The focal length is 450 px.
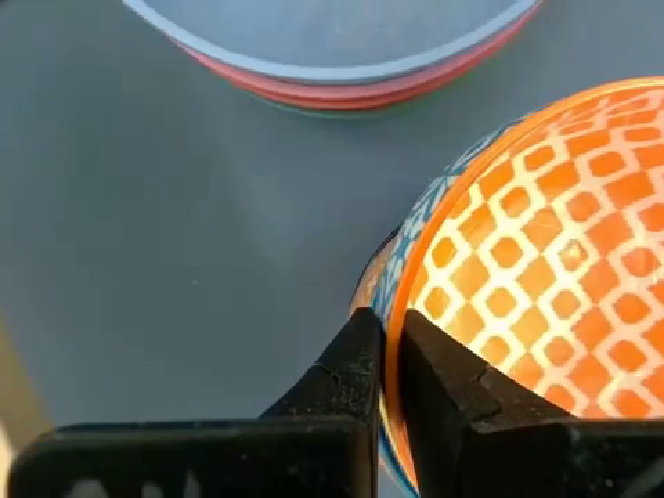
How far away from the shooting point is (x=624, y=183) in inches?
5.32

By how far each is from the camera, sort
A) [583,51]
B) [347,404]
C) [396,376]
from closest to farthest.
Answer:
1. [347,404]
2. [396,376]
3. [583,51]

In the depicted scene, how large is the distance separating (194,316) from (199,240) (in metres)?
0.042

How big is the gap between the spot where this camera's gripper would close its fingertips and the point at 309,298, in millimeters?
140

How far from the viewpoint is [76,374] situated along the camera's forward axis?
0.837 ft

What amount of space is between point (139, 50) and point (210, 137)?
6.0 centimetres

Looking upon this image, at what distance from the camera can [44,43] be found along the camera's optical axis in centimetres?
24.3

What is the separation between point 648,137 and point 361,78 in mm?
84

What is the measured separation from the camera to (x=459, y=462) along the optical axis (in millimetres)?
60

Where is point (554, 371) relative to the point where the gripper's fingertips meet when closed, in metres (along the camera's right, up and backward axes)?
(0.060, -0.021, -0.037)

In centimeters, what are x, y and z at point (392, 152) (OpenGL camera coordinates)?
(3.2, 5.1, -23.7)

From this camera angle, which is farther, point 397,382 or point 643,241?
point 643,241

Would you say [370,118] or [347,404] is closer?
[347,404]

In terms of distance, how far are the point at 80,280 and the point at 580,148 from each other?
0.819ft

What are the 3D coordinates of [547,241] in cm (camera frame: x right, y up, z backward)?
(7.1, 0.2, -14.5)

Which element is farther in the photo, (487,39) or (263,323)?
(263,323)

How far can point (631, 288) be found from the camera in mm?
145

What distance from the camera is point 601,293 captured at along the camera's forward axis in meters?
0.147

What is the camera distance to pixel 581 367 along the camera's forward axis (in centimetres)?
14.6

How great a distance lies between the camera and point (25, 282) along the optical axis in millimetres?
253

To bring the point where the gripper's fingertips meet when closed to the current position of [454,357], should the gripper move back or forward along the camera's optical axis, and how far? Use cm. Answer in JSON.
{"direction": "back", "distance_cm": 3.2}

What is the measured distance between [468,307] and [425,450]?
72 mm

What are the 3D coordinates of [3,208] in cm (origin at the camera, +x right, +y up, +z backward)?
(-18.1, 2.2, -25.1)

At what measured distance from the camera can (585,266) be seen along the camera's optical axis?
14.7 centimetres

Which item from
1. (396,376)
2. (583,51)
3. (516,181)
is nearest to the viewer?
(396,376)

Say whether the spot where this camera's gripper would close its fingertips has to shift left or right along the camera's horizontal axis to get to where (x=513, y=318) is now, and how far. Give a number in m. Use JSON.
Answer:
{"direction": "right", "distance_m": 0.047}

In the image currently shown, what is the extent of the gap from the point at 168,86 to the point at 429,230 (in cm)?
20.2
